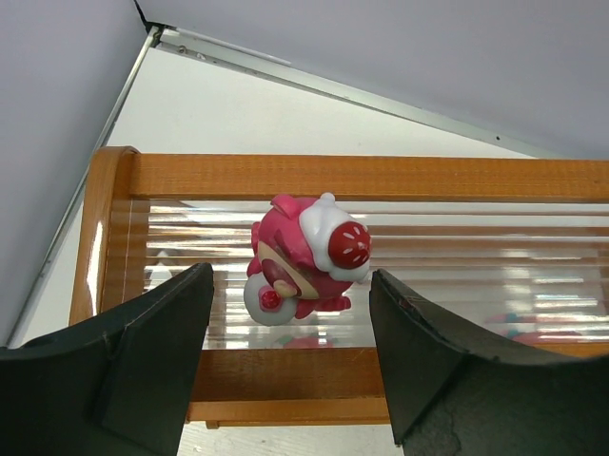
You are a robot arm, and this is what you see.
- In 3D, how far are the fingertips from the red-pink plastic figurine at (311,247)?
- ~4.3 centimeters
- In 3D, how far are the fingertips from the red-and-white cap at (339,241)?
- ~4.9 centimeters
